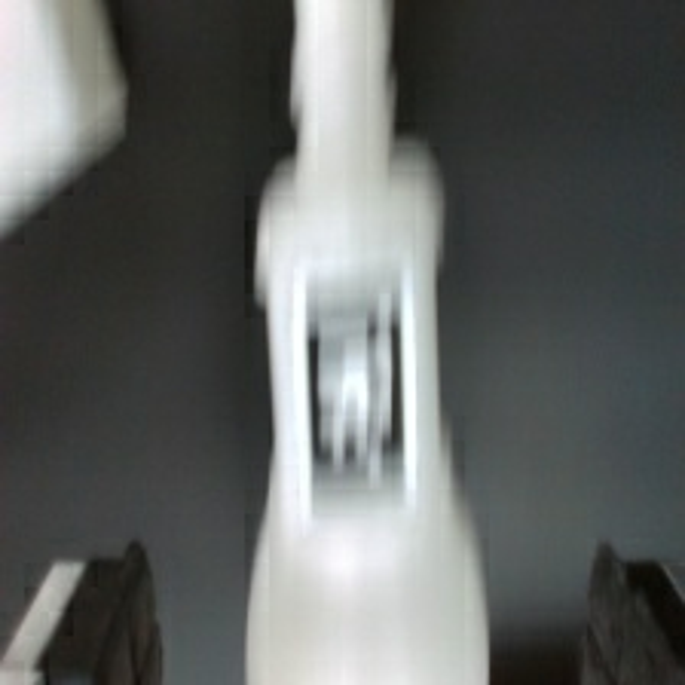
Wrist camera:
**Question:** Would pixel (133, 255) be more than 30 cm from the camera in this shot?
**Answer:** No.

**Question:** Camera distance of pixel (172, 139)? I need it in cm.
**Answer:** 13.7 cm.

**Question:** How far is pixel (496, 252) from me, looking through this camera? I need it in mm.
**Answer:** 150 mm.

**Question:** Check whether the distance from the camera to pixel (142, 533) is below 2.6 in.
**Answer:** No.

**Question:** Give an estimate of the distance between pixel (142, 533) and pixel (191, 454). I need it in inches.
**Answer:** 0.9 in.

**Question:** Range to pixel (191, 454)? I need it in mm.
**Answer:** 152 mm.

